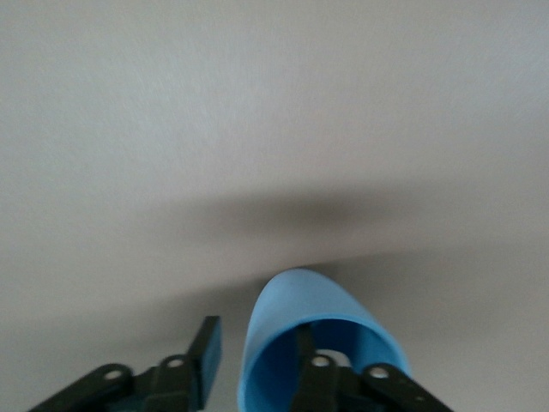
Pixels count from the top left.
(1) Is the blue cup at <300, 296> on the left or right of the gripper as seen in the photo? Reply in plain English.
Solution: The lateral correction needed for the blue cup at <300, 296> is to the right.
